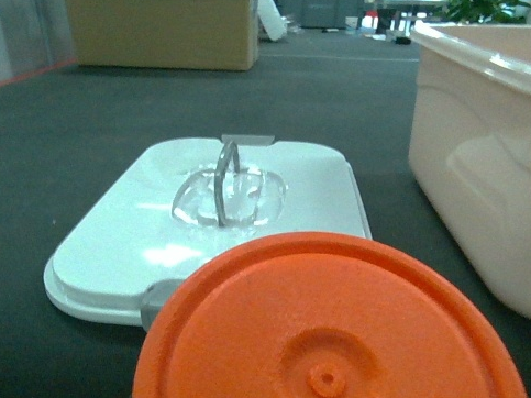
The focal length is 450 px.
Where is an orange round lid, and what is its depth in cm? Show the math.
Location: (317, 375)
Opposite edges: (136, 373), (517, 373)
Size in pixels = 517 − 136 = 381 px
Physical size ≈ 5.4 cm
Depth = focal length × physical size / size in pixels = 450 × 5.4 / 381 = 6.4 cm
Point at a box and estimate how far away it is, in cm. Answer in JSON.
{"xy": [502, 144], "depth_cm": 25.0}
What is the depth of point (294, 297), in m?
0.065
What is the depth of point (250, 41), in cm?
113.3
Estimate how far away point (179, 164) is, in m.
0.486
